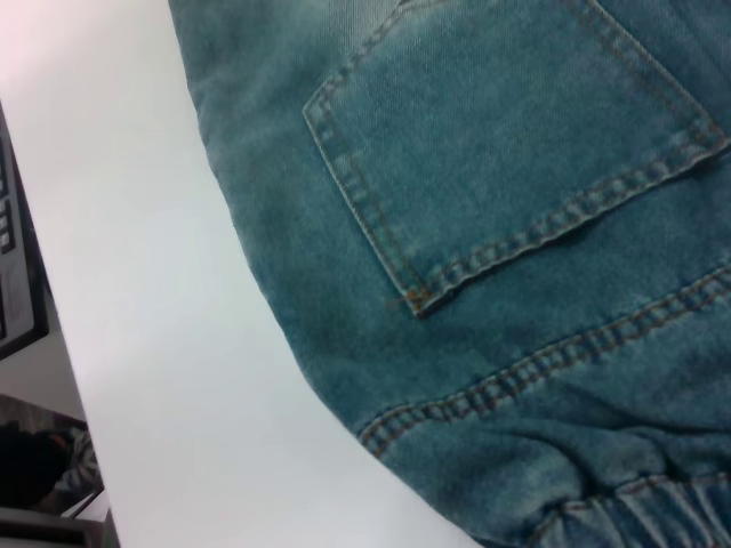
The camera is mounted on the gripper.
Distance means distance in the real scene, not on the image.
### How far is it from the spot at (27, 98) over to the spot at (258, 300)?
Around 8.3 in, point to point.

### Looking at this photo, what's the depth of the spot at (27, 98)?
It's 15.1 in away.

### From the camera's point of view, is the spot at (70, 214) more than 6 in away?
yes

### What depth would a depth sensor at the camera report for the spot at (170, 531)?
9.7 in, roughly.

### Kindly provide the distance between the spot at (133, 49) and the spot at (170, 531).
Roughly 9.8 in.

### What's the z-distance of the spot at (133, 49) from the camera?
It's 14.5 in away.

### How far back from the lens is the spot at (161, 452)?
The depth is 10.3 in.

